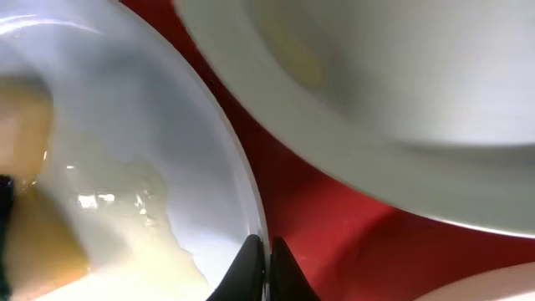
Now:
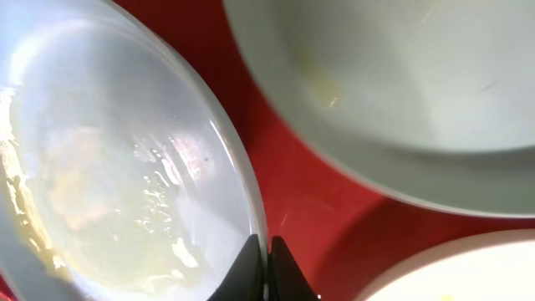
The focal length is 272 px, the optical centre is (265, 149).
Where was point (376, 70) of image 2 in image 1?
[373, 32]
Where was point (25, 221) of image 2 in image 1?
out of view
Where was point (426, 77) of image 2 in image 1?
[444, 37]
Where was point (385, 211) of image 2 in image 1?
[392, 227]
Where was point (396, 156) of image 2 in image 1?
[405, 151]
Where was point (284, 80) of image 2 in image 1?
[248, 51]
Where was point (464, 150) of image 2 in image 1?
[501, 139]
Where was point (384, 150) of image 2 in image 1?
[388, 143]
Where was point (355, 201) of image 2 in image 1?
[351, 214]
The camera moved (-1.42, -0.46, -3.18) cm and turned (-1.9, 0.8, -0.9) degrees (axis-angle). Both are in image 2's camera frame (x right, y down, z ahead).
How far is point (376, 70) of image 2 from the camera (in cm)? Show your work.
Match in image 1: (373, 32)
Lens distortion: small
Without the rotation = (373, 32) rotated by (1.9, -0.8, 0.9) degrees = (372, 24)
Parallax in y = 24 − 70 = -46 px
Pixels from centre = 24 − 149 = -125 px
Depth = (focal length × move down − pixels from centre × move ahead) / parallax = (272 × (-0.46) − (-125) × (-3.18)) / (-46) = (-125.12 − 397.5) / (-46) = -522.62 / (-46) = 11.4 cm
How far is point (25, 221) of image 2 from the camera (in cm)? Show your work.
Match in image 1: out of view, so can't triangulate
Depth ≈ 13.3 cm
